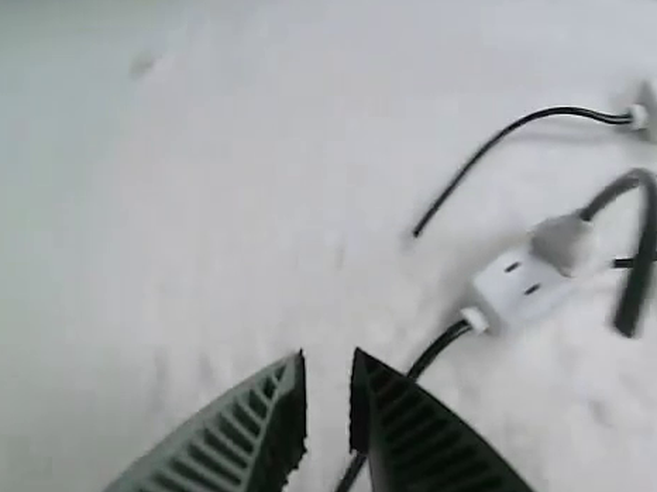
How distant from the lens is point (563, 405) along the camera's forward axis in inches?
9.55

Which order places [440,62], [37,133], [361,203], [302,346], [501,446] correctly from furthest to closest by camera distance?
1. [37,133]
2. [440,62]
3. [361,203]
4. [302,346]
5. [501,446]

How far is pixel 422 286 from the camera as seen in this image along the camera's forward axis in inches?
10.93

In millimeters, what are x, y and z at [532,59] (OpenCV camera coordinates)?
(104, -95, 326)

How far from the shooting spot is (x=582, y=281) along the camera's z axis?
0.861 feet

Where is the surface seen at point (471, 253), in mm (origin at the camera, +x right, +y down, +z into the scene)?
(64, 3, 281)

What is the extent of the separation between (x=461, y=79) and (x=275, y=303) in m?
0.151

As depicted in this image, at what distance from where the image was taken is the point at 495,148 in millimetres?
304

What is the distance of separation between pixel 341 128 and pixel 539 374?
156 mm

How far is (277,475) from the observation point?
0.346 ft

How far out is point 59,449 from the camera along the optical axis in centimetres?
27.5

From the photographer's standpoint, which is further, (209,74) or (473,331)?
(209,74)

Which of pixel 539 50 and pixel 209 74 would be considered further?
pixel 209 74

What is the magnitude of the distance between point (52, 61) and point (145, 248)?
16.1 centimetres

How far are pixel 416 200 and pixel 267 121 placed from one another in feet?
0.315

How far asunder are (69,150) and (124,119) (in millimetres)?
34

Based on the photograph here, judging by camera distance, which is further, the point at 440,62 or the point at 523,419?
the point at 440,62

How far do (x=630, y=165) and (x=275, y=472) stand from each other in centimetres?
24.4

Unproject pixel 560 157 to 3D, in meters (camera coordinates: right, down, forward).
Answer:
(0.108, -0.041, 0.295)

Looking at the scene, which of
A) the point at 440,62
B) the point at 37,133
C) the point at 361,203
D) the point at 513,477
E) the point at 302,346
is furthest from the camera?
the point at 37,133

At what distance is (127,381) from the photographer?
0.933 ft

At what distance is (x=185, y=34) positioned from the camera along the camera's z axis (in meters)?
0.386

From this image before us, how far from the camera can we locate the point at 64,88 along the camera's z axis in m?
0.385
